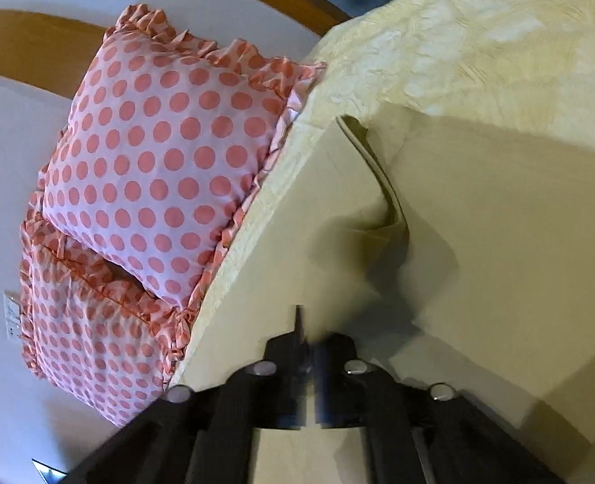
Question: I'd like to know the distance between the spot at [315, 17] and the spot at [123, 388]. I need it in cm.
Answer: 91.5

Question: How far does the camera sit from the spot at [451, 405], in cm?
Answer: 6.0

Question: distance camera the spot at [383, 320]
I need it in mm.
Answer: 115

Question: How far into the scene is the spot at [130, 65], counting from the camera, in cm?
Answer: 28.7

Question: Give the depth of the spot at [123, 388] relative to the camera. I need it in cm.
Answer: 45.2

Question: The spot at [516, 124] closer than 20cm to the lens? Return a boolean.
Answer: True

